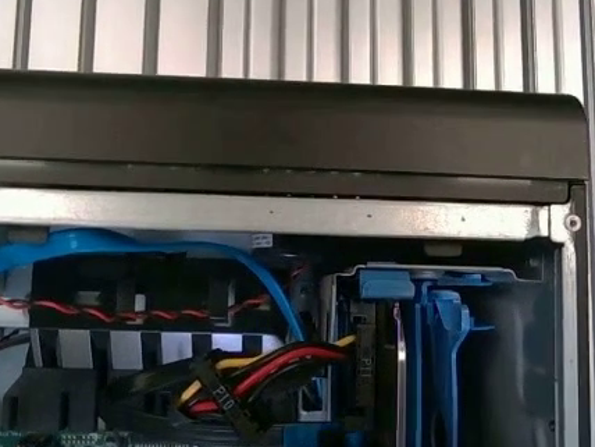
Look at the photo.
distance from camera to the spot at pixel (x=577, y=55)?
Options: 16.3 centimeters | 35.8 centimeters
35.8 centimeters
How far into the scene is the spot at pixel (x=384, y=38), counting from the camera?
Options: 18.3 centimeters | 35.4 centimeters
35.4 centimeters
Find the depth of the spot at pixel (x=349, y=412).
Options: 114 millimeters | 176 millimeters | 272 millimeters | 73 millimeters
176 millimeters
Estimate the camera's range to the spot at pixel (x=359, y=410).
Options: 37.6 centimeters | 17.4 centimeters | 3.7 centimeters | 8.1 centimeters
17.4 centimeters
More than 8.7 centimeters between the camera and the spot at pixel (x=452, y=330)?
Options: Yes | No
Yes
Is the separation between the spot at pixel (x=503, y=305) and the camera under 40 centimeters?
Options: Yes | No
Yes
